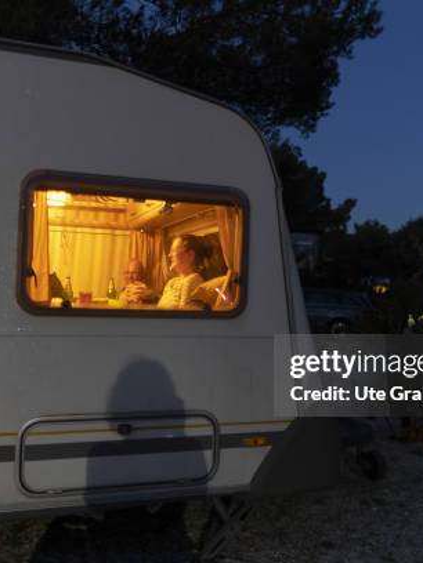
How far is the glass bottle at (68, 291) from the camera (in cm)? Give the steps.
Edges: (66, 275), (71, 303)
Real span ≈ 15.3 cm
Span in the image = √((71 - 66)² + (303 - 275)²) = 28 px
Focal length ≈ 700 px
Depth = focal length × real span / span in the image = 700 × 15.3 / 28 = 382.5 cm
